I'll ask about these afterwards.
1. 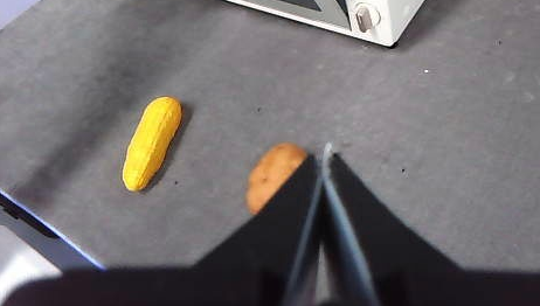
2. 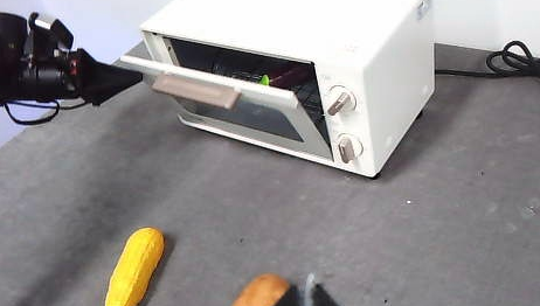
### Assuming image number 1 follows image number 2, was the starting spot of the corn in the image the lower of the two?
Yes

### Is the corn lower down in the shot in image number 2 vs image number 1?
Yes

